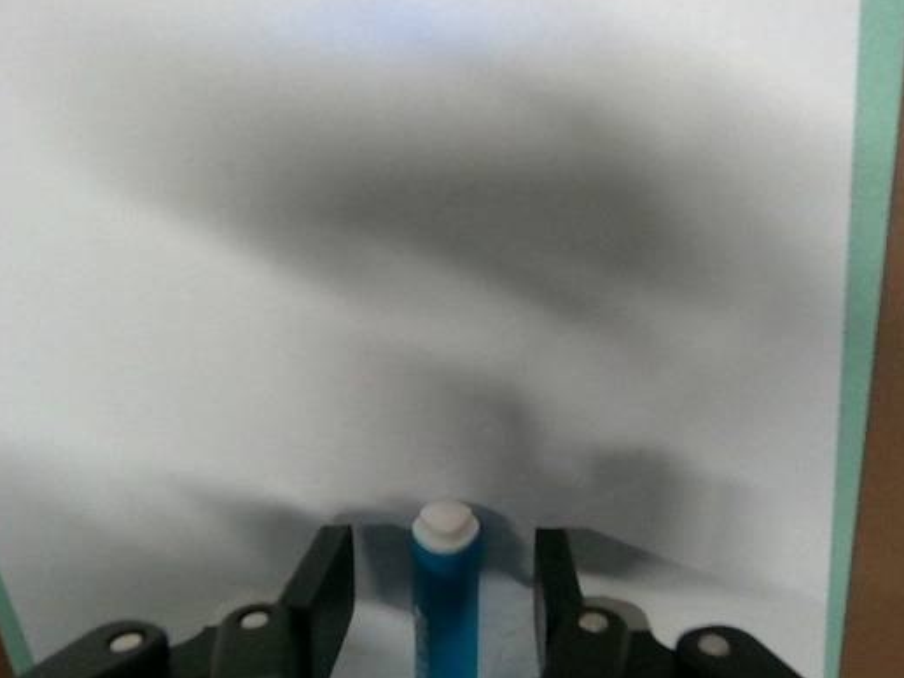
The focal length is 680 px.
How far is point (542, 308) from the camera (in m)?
0.15
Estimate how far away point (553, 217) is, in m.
0.14
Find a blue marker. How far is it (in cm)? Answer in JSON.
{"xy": [446, 528], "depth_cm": 15.3}
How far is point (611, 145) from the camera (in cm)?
13.5
